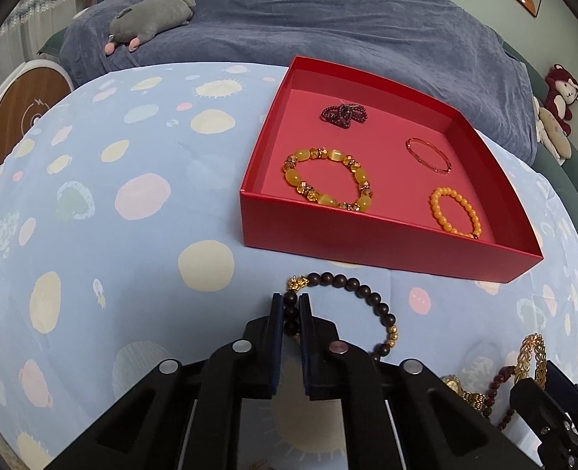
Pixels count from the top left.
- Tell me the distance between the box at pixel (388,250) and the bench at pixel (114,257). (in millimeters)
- About 170 millimeters
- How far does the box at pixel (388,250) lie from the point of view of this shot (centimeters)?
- About 12.7 centimeters
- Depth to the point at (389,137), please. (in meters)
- About 0.239 meters
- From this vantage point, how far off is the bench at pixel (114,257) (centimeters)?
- About 12.7 centimeters
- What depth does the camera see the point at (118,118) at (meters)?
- About 0.212 meters
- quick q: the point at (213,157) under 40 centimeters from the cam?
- Yes
